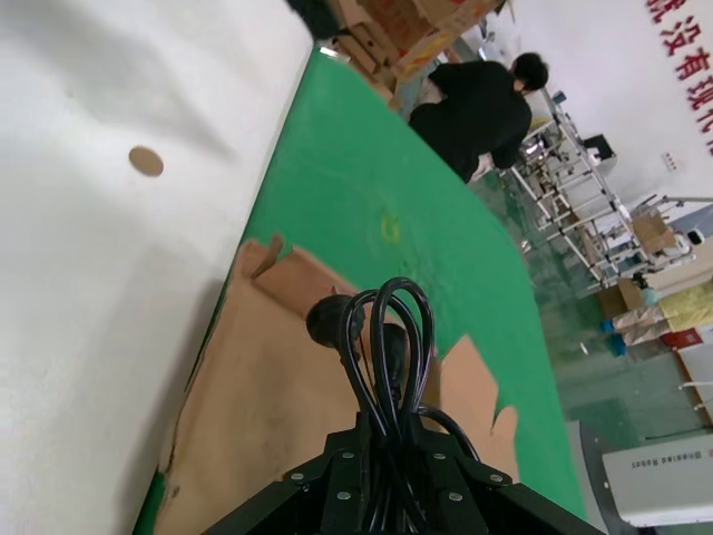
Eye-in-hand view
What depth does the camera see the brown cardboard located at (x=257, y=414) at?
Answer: That's 296 mm.
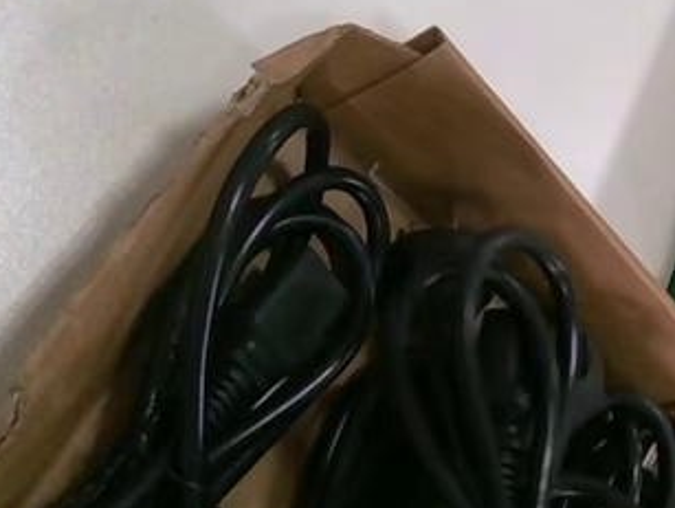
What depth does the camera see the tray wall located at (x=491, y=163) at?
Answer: That's 252 mm.
